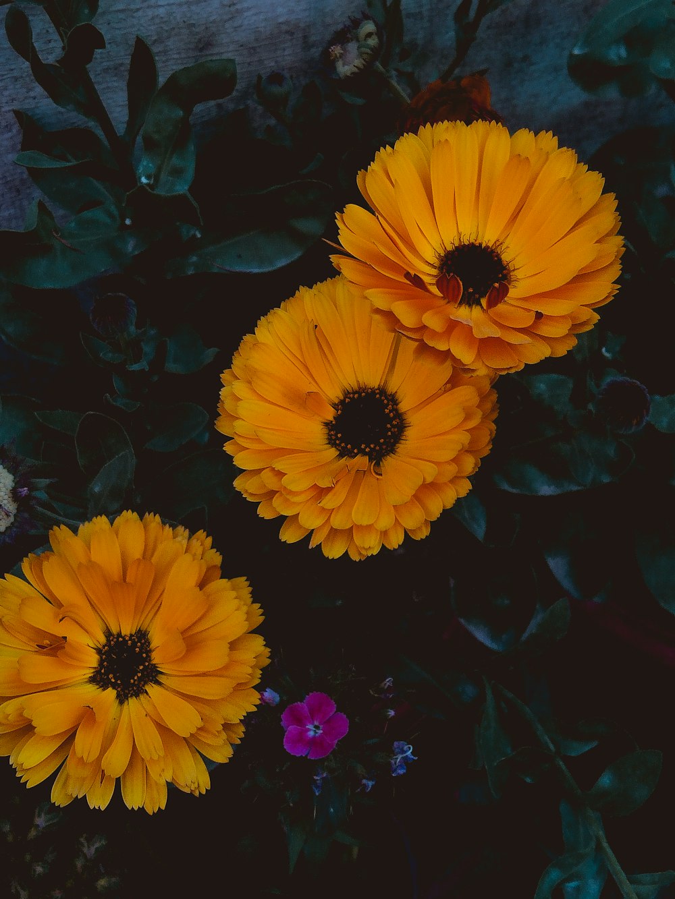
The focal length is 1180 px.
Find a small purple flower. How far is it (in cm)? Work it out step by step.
Location: (313, 726)
Edges: (286, 750), (335, 707)
Size in pixels = √((335 - 286)² + (750 - 707)²) = 65 px
True size ≈ 1.6 cm
Distance = focal length · true size / size in pixels = 1180 · 1.6 / 65 = 29.0 cm
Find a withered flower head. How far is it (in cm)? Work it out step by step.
Location: (450, 103)
Edges: (401, 114), (490, 94)
Size in pixels = √((490 - 401)² + (114 - 94)²) = 91 px
True size ≈ 2.2 cm
Distance = focal length · true size / size in pixels = 1180 · 2.2 / 91 = 28.5 cm
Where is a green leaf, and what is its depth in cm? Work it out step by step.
Location: (263, 231)
Edges: (169, 274), (331, 197)
Size in pixels = √((331 - 169)² + (274 - 197)²) = 179 px
True size ≈ 4.9 cm
Distance = focal length · true size / size in pixels = 1180 · 4.9 / 179 = 32.3 cm
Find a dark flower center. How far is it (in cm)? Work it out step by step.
Location: (366, 424)
Edges: (329, 443), (398, 407)
Size in pixels = √((398 - 329)² + (443 - 407)²) = 78 px
True size ≈ 1.9 cm
Distance = focal length · true size / size in pixels = 1180 · 1.9 / 78 = 28.7 cm
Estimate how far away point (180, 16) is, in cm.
30.6
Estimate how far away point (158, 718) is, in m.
0.27
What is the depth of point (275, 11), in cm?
31.5
